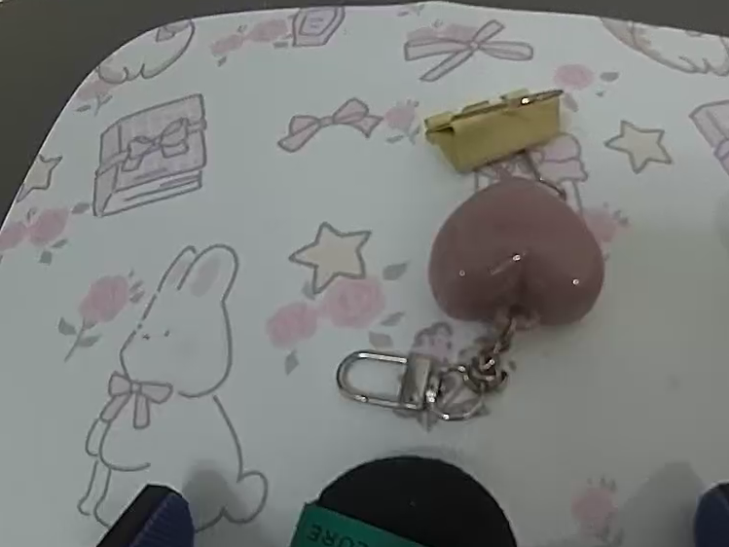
Down or up in the picture: which way must the gold binder clip go to end up at the mauve heart keychain?
Answer: Down.
Check this for me: is the gold binder clip narrower than 3 centimetres? Answer yes or no.
Answer: Yes.
Which way, right or left, should the mauve heart keychain be shifted to be centred horizontally in the image?
Answer: Left.
